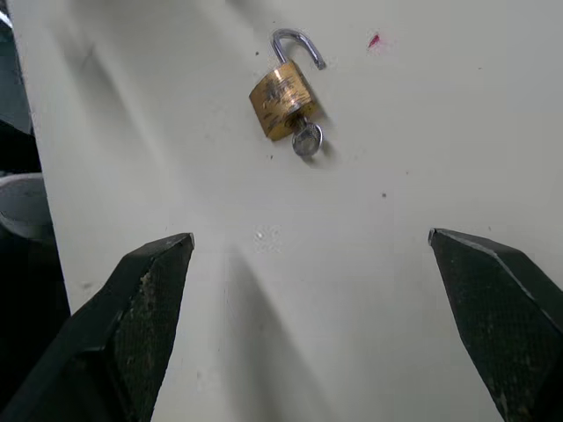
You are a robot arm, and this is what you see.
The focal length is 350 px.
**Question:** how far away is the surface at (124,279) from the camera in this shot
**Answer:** The camera is 0.069 m from the surface at (124,279).

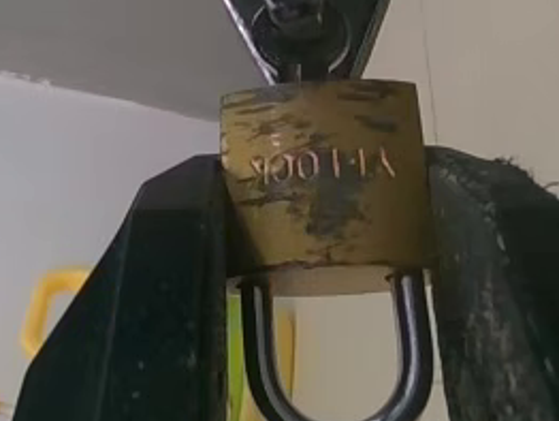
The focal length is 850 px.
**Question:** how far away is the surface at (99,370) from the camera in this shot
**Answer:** The camera is 0.066 m from the surface at (99,370).

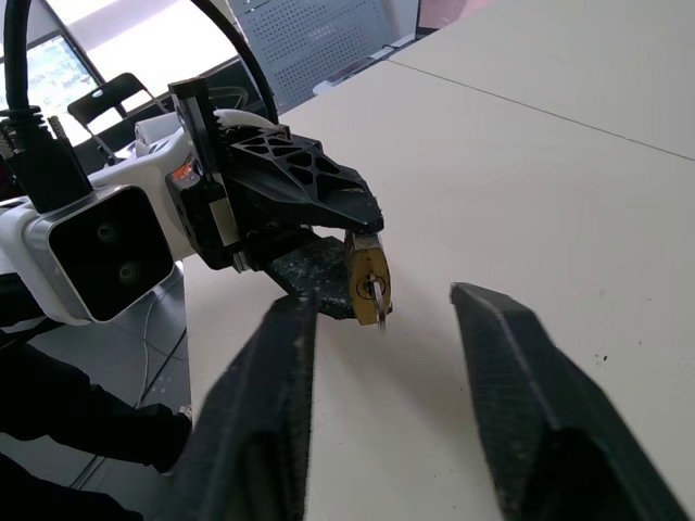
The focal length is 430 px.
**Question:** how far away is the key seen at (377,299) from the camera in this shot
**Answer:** The camera is 0.122 m from the key seen at (377,299).

